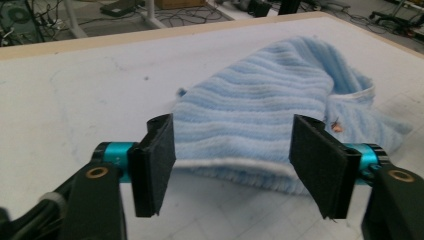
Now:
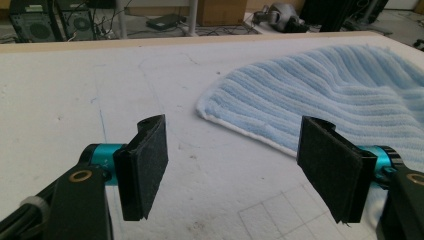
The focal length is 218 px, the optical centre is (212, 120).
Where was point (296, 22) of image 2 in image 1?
[259, 0]
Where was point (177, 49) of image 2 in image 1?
[102, 53]
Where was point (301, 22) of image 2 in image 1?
[264, 0]
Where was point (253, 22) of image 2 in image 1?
[216, 2]
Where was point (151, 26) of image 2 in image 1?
[106, 13]
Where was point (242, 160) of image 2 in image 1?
hidden
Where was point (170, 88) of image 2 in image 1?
[85, 104]
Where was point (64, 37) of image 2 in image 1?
[2, 31]
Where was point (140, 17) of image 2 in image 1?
[92, 3]
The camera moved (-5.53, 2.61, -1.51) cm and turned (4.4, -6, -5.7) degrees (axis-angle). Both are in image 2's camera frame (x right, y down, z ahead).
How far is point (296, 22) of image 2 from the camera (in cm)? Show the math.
In image 1: (259, 0)
Lens distortion: small
With the camera's turn undone = (259, 0) rotated by (-4.4, 6, 5.7) degrees = (292, 24)
Parallax in x = 292 − 296 = -4 px, too small to triangulate
Depth by eye ≈ 222.8 cm
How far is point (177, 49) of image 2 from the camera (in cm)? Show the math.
In image 1: (102, 53)
Lens distortion: small
With the camera's turn undone = (102, 53) rotated by (-4.4, 6, 5.7) degrees = (137, 65)
Parallax in x = 137 − 177 = -40 px
Pixels from centre = 137 − 212 = -75 px
Depth = (focal length × move right − pixels from centre × move ahead) ÷ parallax = (218 × (-5.53) − (-75) × (-1.51)) ÷ (-40) = (-1205.54 − 113.25) ÷ (-40) = -1318.79 ÷ (-40) = 33.0 cm
